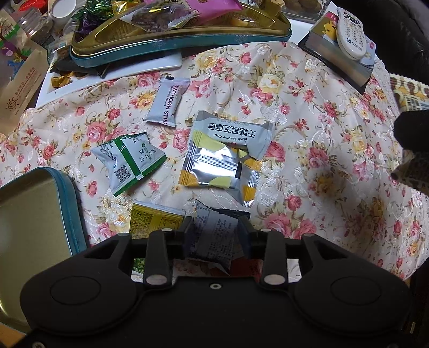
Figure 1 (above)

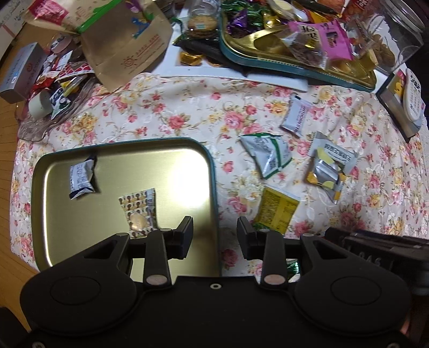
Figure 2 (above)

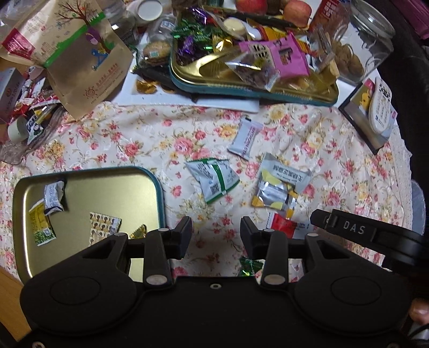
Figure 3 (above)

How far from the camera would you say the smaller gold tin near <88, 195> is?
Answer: Estimated at 256 millimeters.
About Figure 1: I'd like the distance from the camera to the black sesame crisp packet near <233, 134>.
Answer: About 177 millimeters from the camera.
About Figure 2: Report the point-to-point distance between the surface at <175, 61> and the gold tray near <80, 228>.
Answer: About 289 millimeters.
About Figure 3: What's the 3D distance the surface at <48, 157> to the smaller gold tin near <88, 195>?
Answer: Somewhere around 115 millimeters.
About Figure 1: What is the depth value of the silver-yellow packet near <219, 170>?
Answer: Estimated at 171 millimeters.
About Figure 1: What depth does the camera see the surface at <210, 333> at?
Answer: I'd say 39 millimeters.
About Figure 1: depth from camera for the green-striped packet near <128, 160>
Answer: I'd say 161 millimeters.
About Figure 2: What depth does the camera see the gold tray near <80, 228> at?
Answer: I'd say 239 millimeters.
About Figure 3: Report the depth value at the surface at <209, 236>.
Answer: Looks like 260 millimeters.
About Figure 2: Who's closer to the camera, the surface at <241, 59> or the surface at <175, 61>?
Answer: the surface at <241, 59>
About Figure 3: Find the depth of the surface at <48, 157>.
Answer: Roughly 253 millimeters from the viewpoint.
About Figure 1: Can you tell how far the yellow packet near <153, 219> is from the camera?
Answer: Around 171 millimeters.
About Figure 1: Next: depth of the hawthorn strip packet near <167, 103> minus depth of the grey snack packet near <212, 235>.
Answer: That's about 27 millimeters.
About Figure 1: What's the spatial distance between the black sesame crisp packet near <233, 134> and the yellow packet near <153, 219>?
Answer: About 106 millimeters, straight-line.
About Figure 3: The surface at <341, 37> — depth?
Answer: It's 264 millimeters away.
